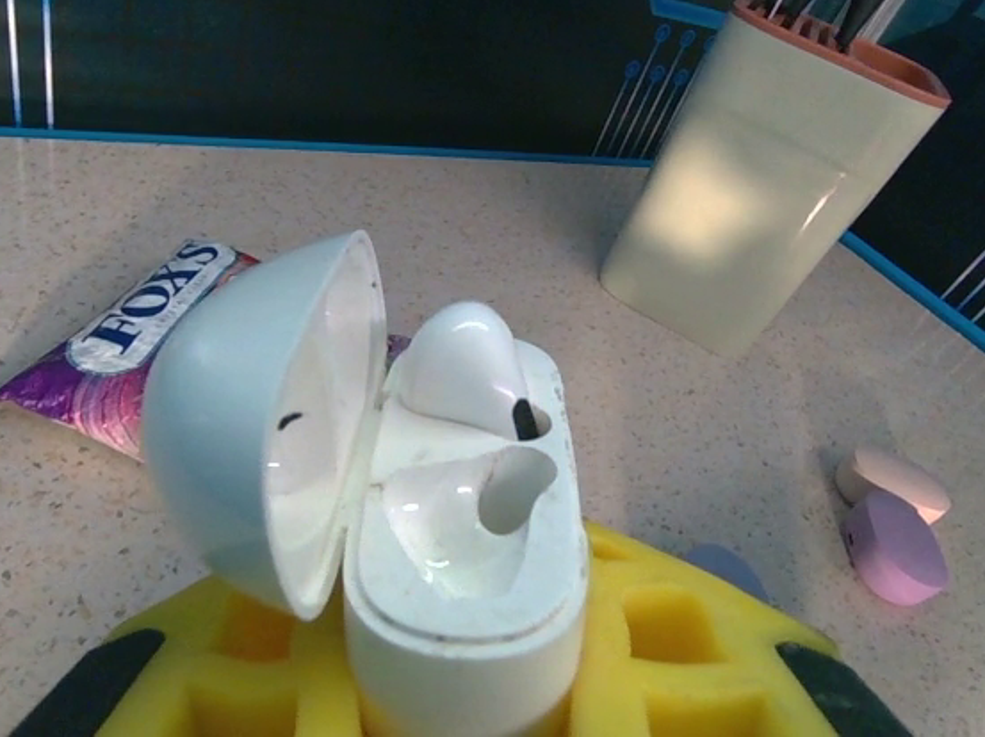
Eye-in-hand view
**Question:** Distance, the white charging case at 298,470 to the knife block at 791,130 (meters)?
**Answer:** 0.414m.

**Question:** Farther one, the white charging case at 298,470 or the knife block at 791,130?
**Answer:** The knife block.

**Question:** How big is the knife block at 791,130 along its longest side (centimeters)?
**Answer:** 20.0cm.

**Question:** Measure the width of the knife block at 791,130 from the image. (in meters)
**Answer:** 0.121m.

